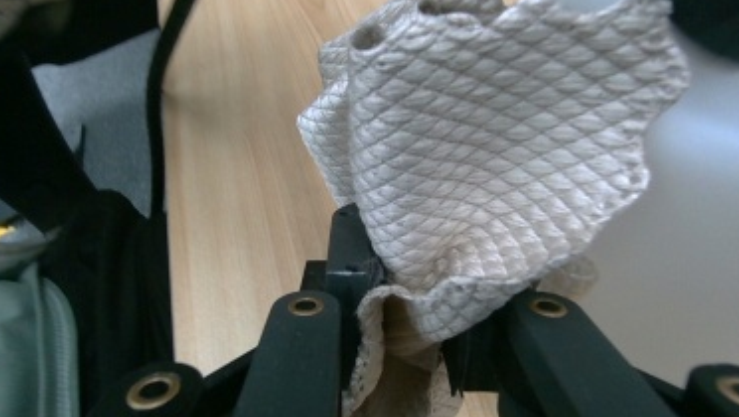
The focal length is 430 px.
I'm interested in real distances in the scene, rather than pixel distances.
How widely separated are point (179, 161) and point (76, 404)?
0.458ft

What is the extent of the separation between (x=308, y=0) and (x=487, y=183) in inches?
12.16

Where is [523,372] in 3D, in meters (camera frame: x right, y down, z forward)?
(0.023, 0.025, 0.065)

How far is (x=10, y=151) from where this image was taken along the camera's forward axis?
1.056 feet

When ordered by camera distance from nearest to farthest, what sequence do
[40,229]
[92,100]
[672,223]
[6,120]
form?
[672,223] → [6,120] → [40,229] → [92,100]

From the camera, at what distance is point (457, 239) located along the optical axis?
0.073 meters

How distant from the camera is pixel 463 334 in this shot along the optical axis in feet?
0.255

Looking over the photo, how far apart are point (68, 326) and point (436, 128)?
0.896 feet

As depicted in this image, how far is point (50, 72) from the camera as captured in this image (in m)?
1.713

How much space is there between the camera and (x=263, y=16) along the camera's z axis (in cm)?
32.8

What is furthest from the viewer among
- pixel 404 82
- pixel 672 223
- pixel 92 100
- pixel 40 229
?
pixel 92 100

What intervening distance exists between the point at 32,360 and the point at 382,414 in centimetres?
22.4

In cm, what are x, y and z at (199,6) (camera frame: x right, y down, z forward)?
(-14.3, -16.9, 35.9)

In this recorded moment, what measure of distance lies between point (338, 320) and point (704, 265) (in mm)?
161

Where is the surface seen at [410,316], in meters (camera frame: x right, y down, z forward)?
(0.007, 0.019, 0.078)

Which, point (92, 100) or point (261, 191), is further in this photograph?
point (92, 100)

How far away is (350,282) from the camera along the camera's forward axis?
7.6 cm

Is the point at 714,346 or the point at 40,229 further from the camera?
the point at 40,229

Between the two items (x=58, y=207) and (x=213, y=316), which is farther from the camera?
(x=58, y=207)

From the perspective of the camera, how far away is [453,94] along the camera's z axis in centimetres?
5.7

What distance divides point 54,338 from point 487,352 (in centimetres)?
25.9

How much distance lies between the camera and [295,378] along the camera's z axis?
0.054m

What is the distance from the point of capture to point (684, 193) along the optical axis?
0.179 meters
